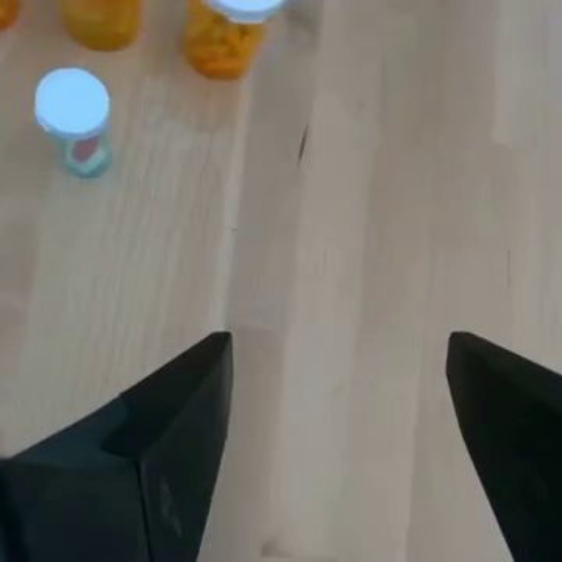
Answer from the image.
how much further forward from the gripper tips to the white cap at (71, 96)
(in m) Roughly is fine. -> 0.11 m from the fingertips.
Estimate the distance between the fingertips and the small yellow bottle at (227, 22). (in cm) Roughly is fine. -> Looks like 18 cm.
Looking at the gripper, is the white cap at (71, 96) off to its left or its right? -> I'd say left.
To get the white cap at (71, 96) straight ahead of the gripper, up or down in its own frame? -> It's up in the gripper's frame.
